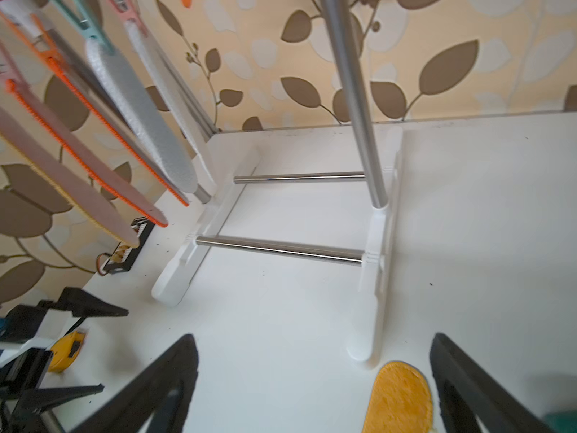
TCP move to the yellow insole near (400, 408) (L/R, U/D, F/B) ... 0.09 m to the right, then 0.20 m down, then 0.08 m forward
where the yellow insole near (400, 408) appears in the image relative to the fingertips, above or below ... below
